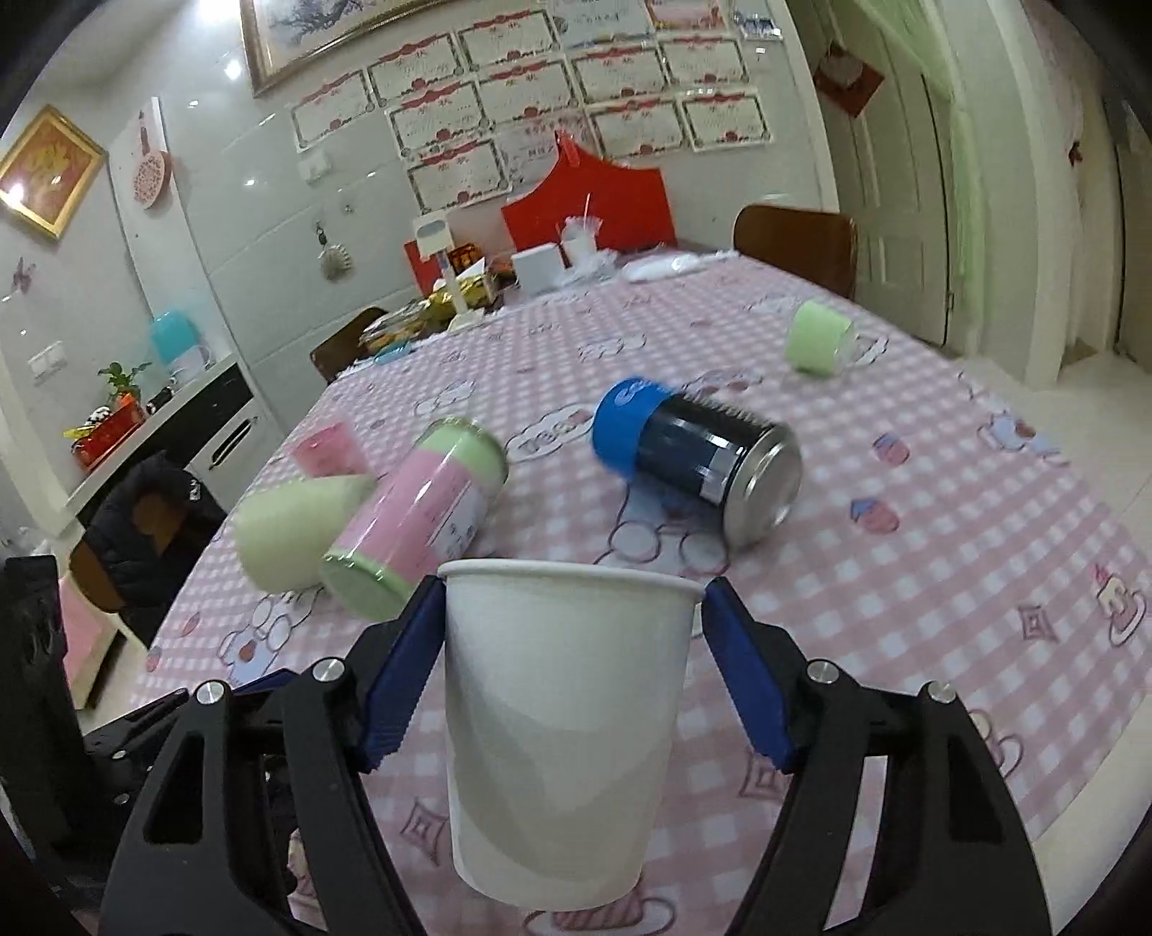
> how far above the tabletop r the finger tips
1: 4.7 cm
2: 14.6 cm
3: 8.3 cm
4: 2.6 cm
3
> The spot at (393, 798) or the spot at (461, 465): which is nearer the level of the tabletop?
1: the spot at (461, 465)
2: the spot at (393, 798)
2
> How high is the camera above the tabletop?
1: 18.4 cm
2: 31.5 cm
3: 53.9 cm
1
